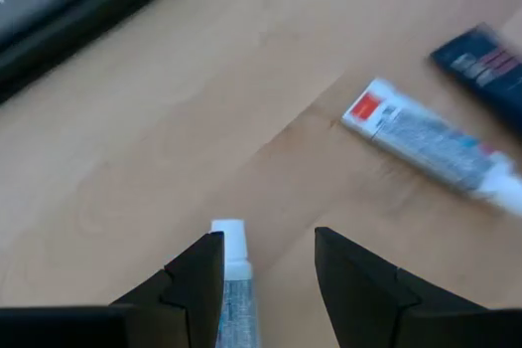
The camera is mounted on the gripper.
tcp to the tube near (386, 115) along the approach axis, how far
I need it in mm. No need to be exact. 87 mm
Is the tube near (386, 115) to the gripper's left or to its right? right
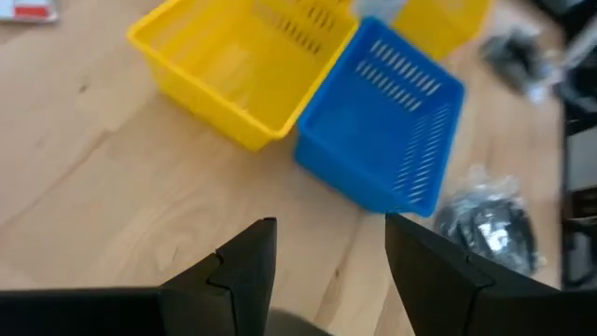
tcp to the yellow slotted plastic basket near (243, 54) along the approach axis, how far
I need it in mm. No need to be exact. 193 mm
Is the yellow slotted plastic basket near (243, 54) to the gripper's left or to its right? left
